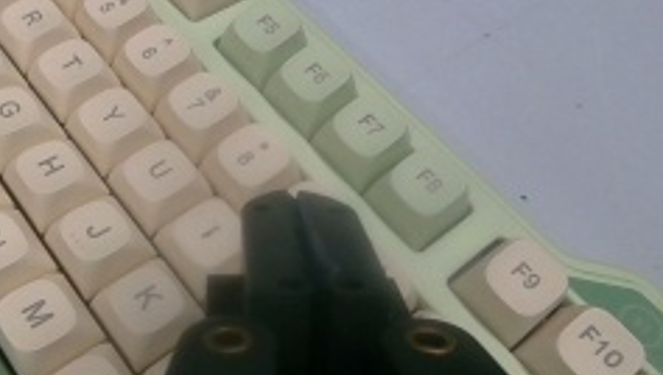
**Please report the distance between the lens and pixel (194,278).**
12.1 centimeters

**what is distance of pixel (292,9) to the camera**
17.1 centimeters

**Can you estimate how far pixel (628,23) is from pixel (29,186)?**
23.8 centimeters

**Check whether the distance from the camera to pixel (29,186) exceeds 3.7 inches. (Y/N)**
Y

